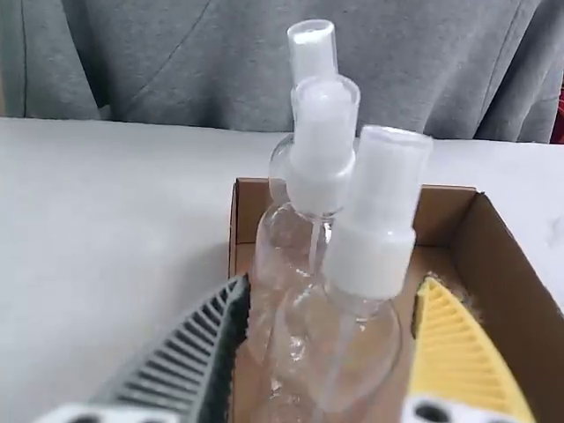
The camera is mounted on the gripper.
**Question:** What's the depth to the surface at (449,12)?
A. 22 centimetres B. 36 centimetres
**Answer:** B.

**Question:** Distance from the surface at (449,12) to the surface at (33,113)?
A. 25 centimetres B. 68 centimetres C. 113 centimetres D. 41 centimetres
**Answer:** D.

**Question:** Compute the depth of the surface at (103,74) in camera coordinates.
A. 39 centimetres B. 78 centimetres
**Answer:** A.

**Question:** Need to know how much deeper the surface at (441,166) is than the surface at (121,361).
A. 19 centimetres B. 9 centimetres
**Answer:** A.

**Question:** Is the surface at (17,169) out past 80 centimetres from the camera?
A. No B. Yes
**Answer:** A.

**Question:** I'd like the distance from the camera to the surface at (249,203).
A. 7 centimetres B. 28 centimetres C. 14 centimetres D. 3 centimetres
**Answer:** B.

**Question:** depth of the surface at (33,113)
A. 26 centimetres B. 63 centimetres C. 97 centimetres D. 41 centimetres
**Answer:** D.

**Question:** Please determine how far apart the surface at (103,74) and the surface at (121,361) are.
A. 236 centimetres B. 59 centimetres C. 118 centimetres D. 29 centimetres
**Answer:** D.

